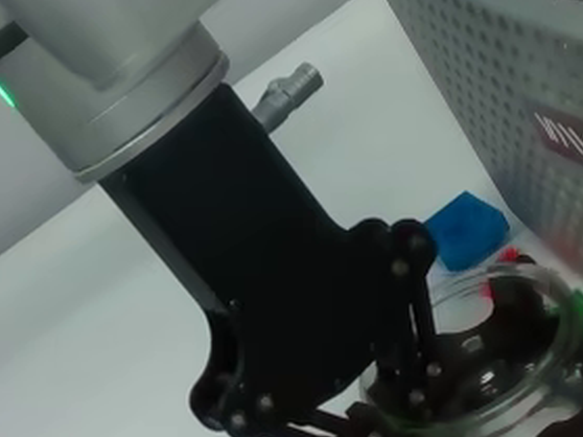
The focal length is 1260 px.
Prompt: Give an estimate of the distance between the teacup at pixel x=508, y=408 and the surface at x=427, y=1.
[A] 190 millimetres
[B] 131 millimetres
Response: [B] 131 millimetres

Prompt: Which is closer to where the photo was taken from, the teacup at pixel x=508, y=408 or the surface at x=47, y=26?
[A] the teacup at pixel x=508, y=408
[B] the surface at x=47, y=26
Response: [B] the surface at x=47, y=26

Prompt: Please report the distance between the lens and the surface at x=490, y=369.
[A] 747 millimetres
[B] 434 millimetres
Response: [B] 434 millimetres

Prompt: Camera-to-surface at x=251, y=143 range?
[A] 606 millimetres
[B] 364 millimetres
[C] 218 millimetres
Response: [B] 364 millimetres

